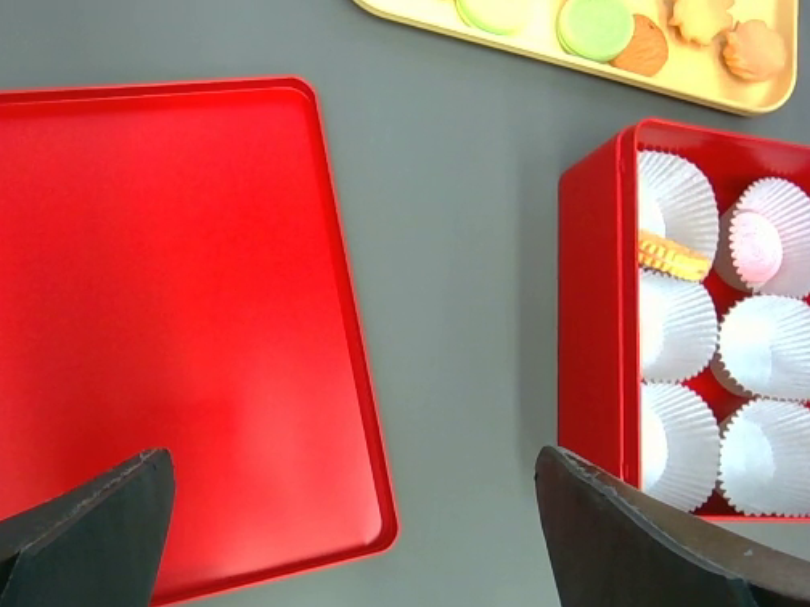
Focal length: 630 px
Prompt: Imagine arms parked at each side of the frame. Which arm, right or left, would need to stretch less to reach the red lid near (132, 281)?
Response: left

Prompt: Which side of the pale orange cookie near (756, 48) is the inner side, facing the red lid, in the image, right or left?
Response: left

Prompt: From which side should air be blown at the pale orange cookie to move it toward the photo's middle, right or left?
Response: right

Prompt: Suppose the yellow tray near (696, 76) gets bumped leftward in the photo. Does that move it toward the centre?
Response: yes

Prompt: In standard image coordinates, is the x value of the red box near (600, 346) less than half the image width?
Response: no

